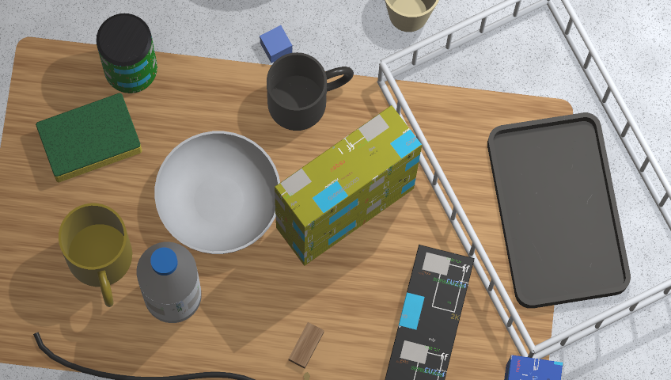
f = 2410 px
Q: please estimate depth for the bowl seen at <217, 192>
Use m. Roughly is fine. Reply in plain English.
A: Maybe 2.9 m.
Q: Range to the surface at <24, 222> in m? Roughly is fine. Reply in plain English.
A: It's 2.9 m away.
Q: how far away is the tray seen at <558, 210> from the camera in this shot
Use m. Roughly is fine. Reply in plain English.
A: The camera is 2.9 m from the tray seen at <558, 210>.
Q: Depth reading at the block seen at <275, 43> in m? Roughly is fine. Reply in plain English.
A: Close to 3.0 m.
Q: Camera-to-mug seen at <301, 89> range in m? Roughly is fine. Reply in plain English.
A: I'd estimate 3.0 m.
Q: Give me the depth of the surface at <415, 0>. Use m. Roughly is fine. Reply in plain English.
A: Approximately 3.0 m.
